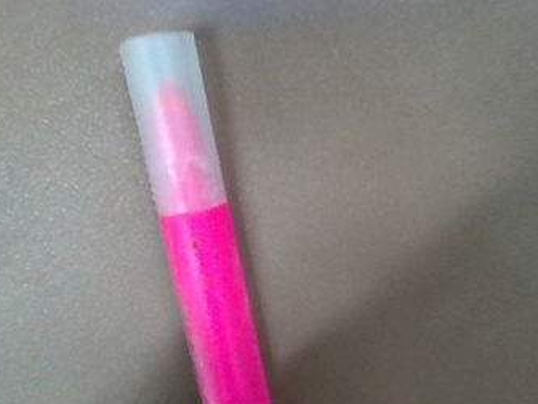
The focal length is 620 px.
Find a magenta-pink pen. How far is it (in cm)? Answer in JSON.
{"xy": [162, 61], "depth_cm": 12.1}
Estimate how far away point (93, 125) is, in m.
0.132
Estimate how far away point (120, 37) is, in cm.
12.7
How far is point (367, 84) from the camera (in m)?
0.128
